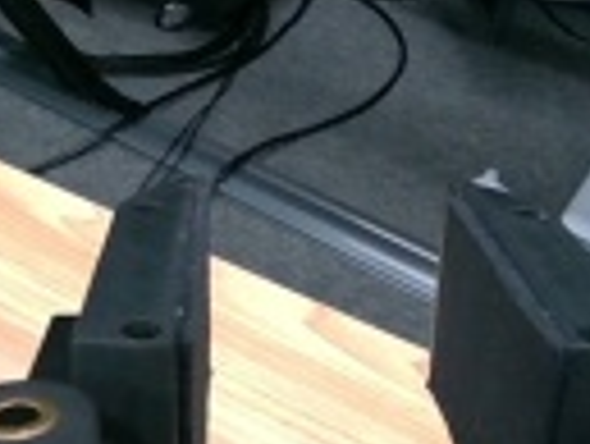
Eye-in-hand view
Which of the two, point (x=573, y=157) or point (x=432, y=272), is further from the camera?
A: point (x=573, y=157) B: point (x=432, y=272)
A

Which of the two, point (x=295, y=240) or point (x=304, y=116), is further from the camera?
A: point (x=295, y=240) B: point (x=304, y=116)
B

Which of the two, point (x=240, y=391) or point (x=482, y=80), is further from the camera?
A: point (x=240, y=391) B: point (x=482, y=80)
B

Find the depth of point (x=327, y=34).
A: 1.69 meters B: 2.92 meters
A

